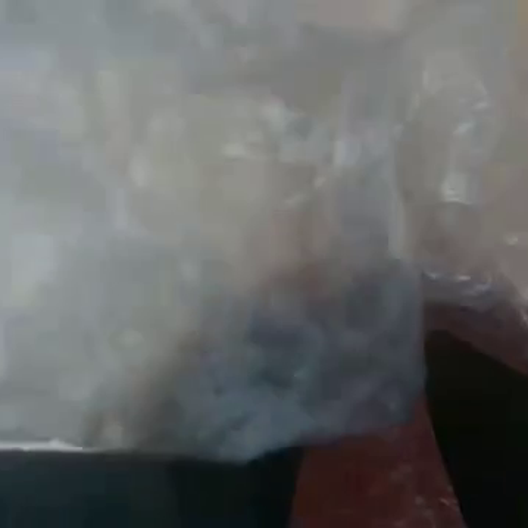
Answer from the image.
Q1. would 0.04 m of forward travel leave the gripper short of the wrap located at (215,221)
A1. yes

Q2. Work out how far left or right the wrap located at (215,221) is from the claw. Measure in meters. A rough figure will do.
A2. 0.05 m to the left

